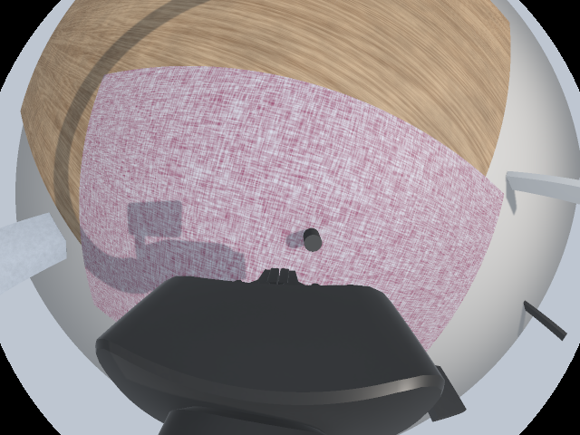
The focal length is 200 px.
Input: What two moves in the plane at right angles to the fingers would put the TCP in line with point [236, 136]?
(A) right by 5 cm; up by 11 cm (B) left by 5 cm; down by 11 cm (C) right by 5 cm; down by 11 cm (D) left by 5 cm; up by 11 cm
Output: (D) left by 5 cm; up by 11 cm
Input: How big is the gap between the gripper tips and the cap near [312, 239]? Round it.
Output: 5 cm
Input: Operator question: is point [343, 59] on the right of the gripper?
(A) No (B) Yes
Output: (B) Yes
